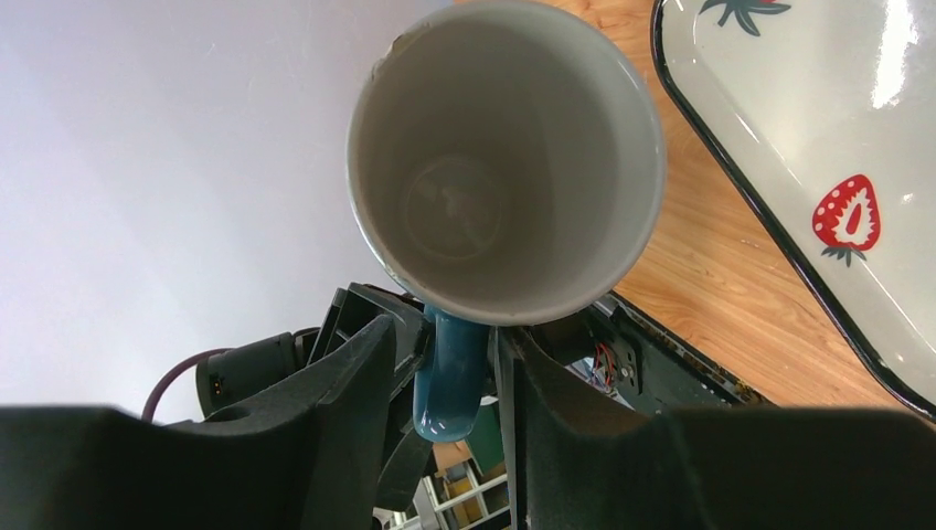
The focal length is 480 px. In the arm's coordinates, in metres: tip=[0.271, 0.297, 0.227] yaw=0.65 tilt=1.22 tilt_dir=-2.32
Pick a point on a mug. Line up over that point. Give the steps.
Mug: at (508, 151)
Where the gripper would land: (935, 156)
Offset right in the picture ≈ -0.049 m
Offset up in the picture ≈ 0.013 m
Picture right, in the arm's axes = (cos(yaw), sin(yaw)) = (cos(0.65), sin(0.65)) = (0.796, 0.605)
Picture up, in the arm's axes = (-sin(yaw), cos(yaw)) = (-0.605, 0.796)
Move = offset right * picture right + offset up * picture up = -0.049 * (0.796, 0.605) + 0.013 * (-0.605, 0.796) = (-0.047, -0.019) m
Target = tip + move = (0.271, 0.297) + (-0.047, -0.019) = (0.224, 0.278) m
Distance to move = sqrt((-0.047)^2 + (-0.019)^2) = 0.051 m
Lined up before the move (within 0.02 m)? 0.051 >= 0.02, so no
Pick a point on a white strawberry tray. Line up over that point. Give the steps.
White strawberry tray: at (797, 77)
Where the gripper would land: (935, 156)
Offset right in the picture ≈ -0.066 m
Offset up in the picture ≈ -0.010 m (as if seen from straight overhead; perspective puts the point's pixel above the landing spot)
Picture right, in the arm's axes = (cos(yaw), sin(yaw)) = (cos(0.65), sin(0.65)) = (0.796, 0.605)
Picture up, in the arm's axes = (-sin(yaw), cos(yaw)) = (-0.605, 0.796)
Move = offset right * picture right + offset up * picture up = -0.066 * (0.796, 0.605) + (-0.010) * (-0.605, 0.796) = (-0.046, -0.048) m
Target = tip + move = (0.271, 0.297) + (-0.046, -0.048) = (0.225, 0.249) m
Distance to move = sqrt((-0.046)^2 + (-0.048)^2) = 0.066 m
Lined up before the move (within 0.02 m)? 0.066 >= 0.02, so no
